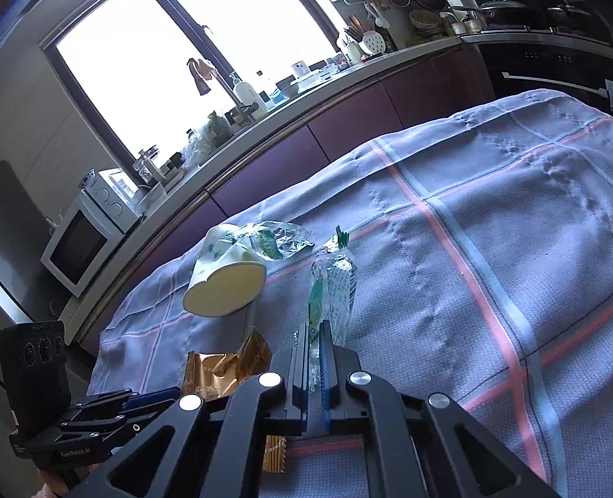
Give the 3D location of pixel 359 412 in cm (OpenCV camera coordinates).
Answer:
(1.5, 4.6, 6.1)

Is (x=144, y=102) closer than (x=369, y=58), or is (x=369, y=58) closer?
(x=144, y=102)

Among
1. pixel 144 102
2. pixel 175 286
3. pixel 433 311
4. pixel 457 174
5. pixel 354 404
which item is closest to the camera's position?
pixel 354 404

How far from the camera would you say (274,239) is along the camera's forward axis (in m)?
0.215

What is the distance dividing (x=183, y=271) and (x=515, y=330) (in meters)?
0.376

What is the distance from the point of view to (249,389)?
0.215ft

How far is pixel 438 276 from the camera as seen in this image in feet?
0.447

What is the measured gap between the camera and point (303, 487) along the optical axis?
86mm

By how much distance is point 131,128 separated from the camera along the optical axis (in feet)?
3.167

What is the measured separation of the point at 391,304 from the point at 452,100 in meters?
1.199

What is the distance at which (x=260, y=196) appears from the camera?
69.3 centimetres

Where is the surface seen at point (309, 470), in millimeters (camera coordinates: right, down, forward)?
(1, 112, 92)

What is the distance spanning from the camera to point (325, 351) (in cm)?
8.9

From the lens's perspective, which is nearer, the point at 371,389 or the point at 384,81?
the point at 371,389

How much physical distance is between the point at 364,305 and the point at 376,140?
0.229m

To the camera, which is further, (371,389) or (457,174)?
(457,174)

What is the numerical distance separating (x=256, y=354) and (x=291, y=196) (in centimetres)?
20.8

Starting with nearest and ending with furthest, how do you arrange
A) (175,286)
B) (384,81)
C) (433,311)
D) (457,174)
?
(433,311), (457,174), (175,286), (384,81)

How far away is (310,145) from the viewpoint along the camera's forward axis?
70.2cm

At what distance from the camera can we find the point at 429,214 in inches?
6.73

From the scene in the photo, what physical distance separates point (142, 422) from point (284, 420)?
13.2 cm

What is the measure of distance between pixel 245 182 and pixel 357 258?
0.553 meters

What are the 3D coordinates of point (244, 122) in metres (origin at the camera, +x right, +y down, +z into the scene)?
(-0.281, -0.577, 1.032)
